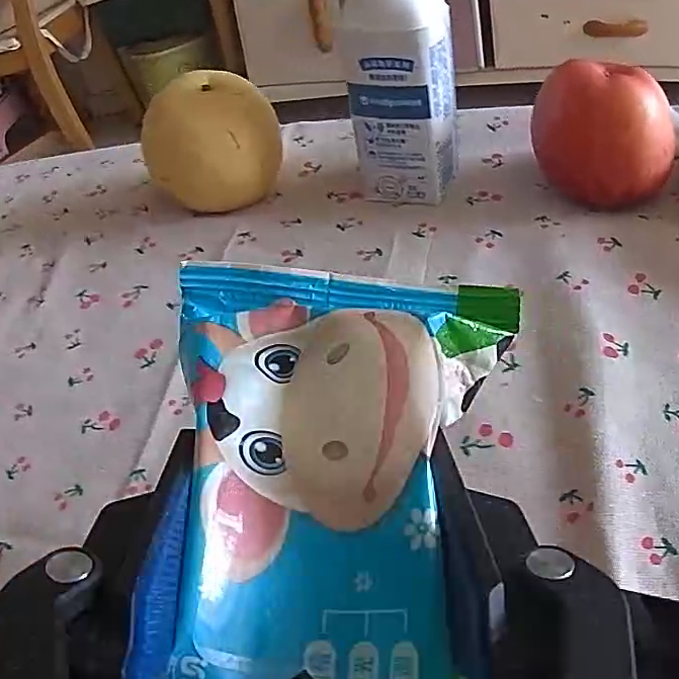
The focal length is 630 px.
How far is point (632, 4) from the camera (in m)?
1.09
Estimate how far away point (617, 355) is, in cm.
22.0
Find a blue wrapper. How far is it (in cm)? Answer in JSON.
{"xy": [304, 582], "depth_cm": 8.8}
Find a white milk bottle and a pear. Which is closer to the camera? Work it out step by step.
White milk bottle: at (400, 76), depth ≈ 27.9 cm
Pear: at (213, 142), depth ≈ 32.0 cm
Comparison: 27.9 < 32.0
Answer: white milk bottle
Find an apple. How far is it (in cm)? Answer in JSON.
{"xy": [602, 132], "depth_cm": 26.5}
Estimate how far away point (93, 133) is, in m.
1.69
